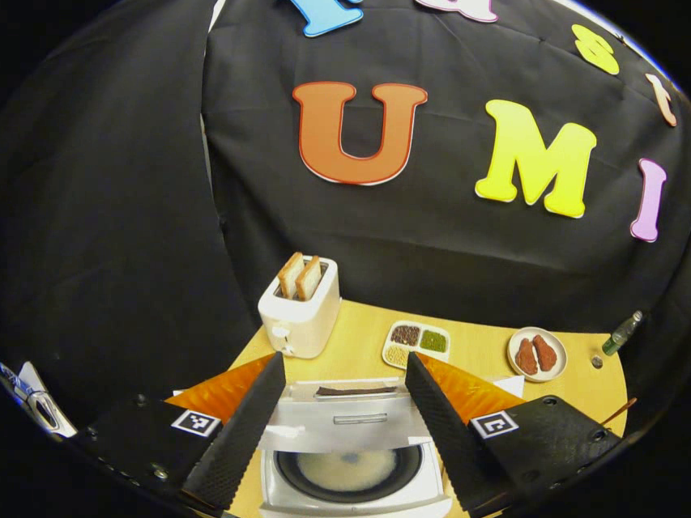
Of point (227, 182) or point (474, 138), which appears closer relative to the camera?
point (474, 138)

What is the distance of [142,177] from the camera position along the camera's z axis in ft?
1.47

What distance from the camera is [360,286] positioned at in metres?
0.72

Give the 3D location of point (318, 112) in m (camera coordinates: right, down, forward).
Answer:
(-0.068, -0.398, 0.524)

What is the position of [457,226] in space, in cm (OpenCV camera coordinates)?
(27.2, -9.0, 58.4)

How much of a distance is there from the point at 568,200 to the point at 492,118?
0.31 m

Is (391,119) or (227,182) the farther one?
(227,182)

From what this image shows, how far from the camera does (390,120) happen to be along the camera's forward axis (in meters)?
0.51

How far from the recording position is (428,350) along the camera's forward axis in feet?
1.68

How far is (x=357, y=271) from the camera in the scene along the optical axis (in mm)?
701

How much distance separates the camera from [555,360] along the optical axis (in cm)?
42.7

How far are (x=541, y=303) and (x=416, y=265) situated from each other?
44.9cm

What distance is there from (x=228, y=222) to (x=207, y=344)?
48.2 cm

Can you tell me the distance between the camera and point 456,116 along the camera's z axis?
461 millimetres

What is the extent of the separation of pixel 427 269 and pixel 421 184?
249mm

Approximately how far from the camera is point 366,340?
0.56 m

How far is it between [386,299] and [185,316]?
617mm

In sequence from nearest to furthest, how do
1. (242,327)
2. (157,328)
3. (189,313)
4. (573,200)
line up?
1. (573,200)
2. (157,328)
3. (189,313)
4. (242,327)

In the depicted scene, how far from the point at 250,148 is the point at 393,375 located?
2.312ft

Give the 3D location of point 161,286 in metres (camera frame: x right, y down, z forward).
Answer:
(-0.509, 0.089, 0.580)

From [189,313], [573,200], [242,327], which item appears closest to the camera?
[573,200]

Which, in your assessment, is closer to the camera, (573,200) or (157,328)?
(573,200)

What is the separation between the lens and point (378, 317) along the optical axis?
617mm
